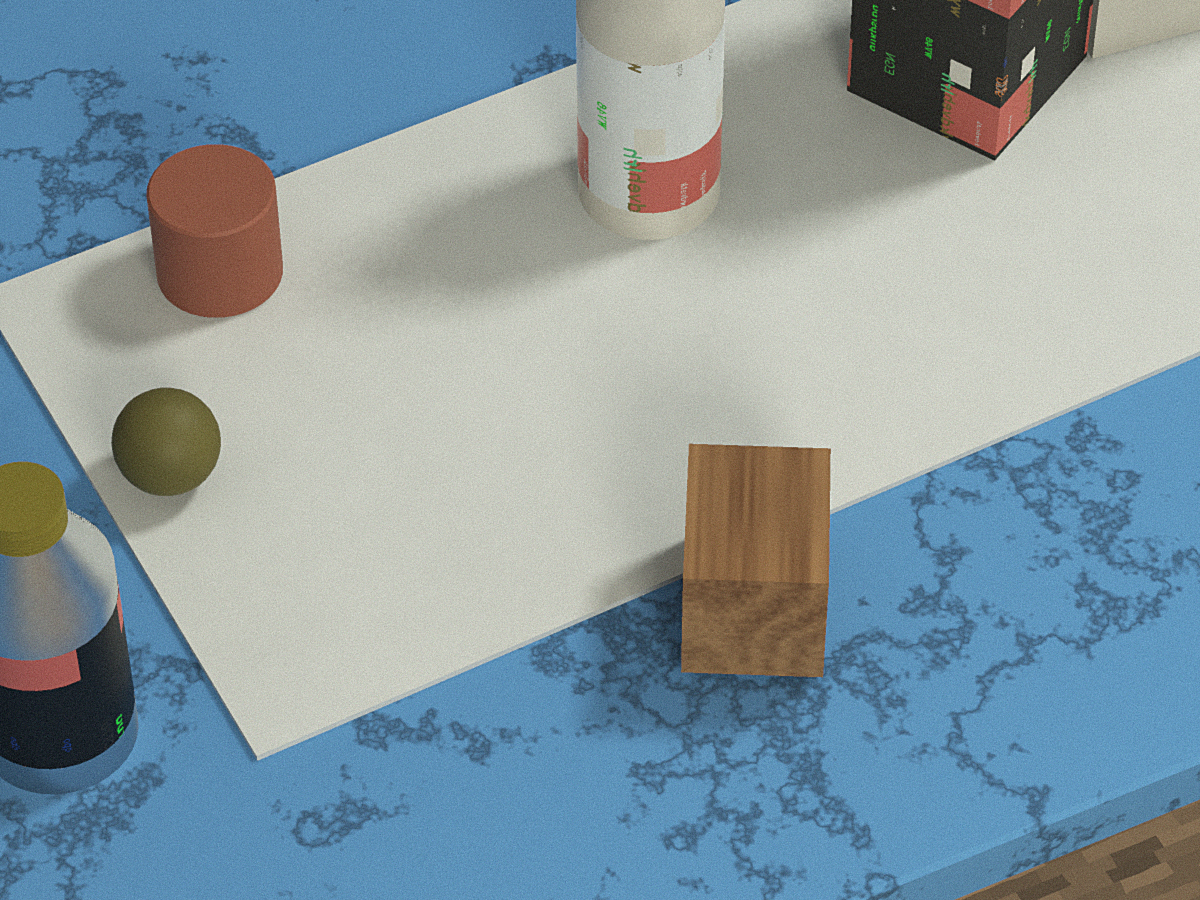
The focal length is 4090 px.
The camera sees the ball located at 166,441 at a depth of 1.5 m.
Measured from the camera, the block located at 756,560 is 1.4 m away.
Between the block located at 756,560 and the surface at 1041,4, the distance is 0.3 m.
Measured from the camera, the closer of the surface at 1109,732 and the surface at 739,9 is the surface at 1109,732.
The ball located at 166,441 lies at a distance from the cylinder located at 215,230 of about 0.1 m.
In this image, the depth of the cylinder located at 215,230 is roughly 1.5 m.
